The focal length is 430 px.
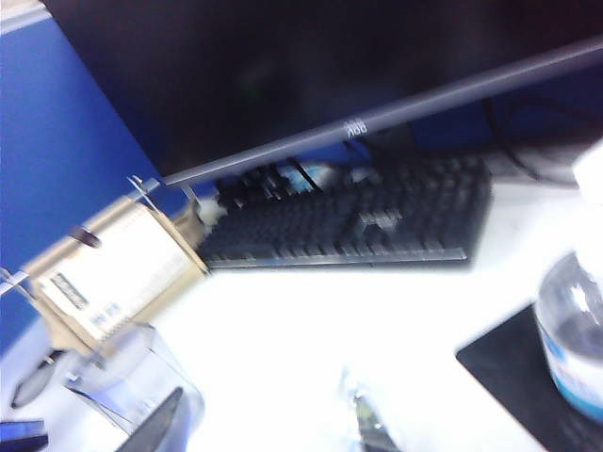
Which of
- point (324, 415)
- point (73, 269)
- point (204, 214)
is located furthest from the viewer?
point (204, 214)

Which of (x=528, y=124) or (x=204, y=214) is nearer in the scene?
(x=528, y=124)

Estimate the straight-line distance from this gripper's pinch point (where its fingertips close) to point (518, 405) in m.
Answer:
0.265

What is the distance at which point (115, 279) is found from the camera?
588mm

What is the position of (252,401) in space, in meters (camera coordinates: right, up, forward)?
(-0.052, -0.167, 0.406)

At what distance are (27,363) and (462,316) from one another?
0.608m

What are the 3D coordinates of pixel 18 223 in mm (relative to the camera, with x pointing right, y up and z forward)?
(-459, 2, 684)

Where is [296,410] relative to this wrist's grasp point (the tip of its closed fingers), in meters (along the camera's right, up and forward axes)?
(0.000, -0.125, 0.279)

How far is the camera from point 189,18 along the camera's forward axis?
1.552 feet

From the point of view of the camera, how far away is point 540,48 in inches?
15.14

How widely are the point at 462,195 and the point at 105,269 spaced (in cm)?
46.4

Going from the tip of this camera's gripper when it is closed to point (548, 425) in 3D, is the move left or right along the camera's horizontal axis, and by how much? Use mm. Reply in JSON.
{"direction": "right", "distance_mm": 164}

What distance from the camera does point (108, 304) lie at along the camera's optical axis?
580mm

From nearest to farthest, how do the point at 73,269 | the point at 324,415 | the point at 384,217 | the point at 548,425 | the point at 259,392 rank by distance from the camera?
the point at 548,425 < the point at 324,415 < the point at 259,392 < the point at 384,217 < the point at 73,269

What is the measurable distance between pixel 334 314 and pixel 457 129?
1.015 ft

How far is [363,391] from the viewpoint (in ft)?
1.183

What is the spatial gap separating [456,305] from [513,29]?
252 millimetres

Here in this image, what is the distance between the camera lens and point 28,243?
0.695m

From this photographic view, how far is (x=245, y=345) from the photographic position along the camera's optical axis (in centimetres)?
47.7

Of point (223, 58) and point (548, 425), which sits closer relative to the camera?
point (548, 425)

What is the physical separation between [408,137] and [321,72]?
0.162 meters

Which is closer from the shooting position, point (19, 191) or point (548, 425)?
point (548, 425)

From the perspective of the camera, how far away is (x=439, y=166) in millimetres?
495

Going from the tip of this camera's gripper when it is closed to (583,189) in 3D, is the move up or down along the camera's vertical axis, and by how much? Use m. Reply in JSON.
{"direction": "up", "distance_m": 0.054}

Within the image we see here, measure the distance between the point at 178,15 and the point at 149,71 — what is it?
0.086 metres

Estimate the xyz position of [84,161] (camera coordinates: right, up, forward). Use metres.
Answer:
(-0.401, 0.114, 0.777)

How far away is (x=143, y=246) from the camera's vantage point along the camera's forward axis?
60.8cm
